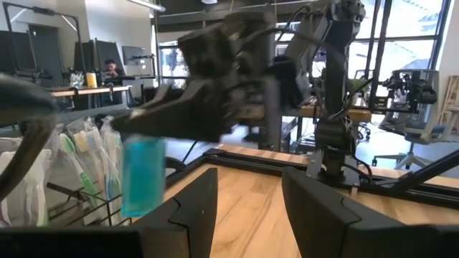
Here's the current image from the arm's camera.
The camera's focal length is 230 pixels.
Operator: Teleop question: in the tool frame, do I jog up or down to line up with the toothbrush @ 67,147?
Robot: down
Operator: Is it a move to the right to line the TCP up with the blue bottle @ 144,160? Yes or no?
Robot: no
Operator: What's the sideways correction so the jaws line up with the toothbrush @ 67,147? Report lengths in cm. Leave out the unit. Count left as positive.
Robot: +22
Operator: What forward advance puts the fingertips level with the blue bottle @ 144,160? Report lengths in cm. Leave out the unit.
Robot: 7
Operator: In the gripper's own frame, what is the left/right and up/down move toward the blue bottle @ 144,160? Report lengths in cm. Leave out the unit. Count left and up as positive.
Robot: [+8, -3]
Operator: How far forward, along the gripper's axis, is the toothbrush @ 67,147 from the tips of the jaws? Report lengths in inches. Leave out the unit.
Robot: 7
